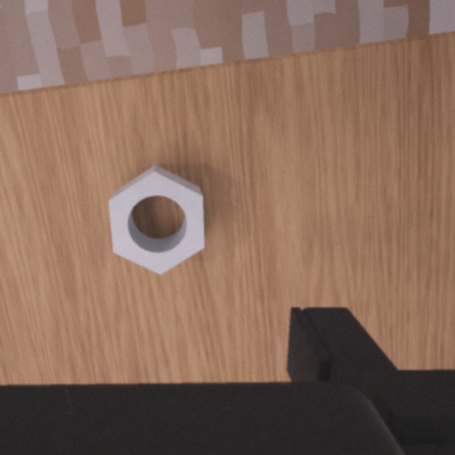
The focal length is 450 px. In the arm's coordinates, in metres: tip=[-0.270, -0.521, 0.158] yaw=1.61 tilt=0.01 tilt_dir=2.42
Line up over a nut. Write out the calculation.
Nut: at (152, 247)
Where the gripper would land: (153, 229)
Offset right in the picture ~ 0.000 m
Offset up in the picture ~ -0.005 m
Picture right, in the arm's axes = (cos(yaw), sin(yaw)) = (cos(1.61), sin(1.61)) = (-0.039, 0.999)
Picture up, in the arm's axes = (-sin(yaw), cos(yaw)) = (-0.999, -0.039)
Move = offset right * picture right + offset up * picture up = 0.000 * (-0.039, 0.999) + (-0.005) * (-0.999, -0.039) = (0.005, 0.000) m
New position = tip + move = (-0.270, -0.521) + (0.005, 0.000) = (-0.265, -0.521) m
Length of the move = sqrt(0.005**2 + 0.000**2) = 0.005 m
Already lined up (within 0.02 m)? 0.005 < 0.02, so yes
